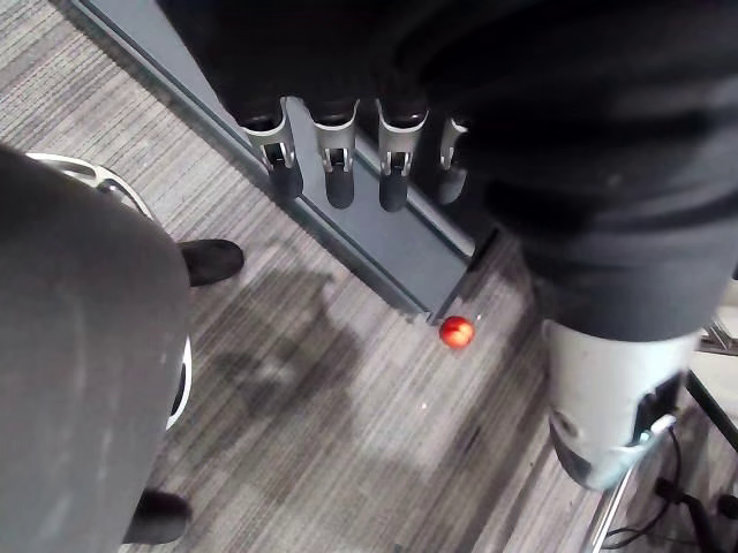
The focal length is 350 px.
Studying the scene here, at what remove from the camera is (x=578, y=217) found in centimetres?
5.8

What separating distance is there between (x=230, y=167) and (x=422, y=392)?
1.645ft

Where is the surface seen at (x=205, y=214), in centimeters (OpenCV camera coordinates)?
(-26.7, -10.9, 54.0)

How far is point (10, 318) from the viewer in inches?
4.84

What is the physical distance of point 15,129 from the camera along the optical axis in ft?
1.555

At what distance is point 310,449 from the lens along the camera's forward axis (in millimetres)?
576

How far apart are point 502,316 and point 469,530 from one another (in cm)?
41.1

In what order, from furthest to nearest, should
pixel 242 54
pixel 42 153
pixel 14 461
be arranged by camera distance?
pixel 42 153 → pixel 14 461 → pixel 242 54

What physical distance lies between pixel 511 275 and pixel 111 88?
745 mm

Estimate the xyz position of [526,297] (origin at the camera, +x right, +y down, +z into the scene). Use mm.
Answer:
(305, 25, 736)

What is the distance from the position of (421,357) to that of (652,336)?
1.936 ft

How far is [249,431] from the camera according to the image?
0.549 m

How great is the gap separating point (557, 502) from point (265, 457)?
0.608m

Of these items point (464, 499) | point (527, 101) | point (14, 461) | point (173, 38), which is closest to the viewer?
point (527, 101)

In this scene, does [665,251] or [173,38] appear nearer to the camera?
[665,251]

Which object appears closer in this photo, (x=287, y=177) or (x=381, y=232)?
(x=287, y=177)

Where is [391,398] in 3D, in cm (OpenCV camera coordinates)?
(2.0, 20.0, 62.5)

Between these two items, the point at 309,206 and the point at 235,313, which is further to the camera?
the point at 235,313

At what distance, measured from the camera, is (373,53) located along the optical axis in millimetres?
66

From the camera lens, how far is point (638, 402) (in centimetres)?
8.5

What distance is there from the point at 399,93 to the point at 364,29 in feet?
0.084

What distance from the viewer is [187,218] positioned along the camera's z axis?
0.532 meters

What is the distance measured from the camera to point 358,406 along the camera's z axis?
605 millimetres
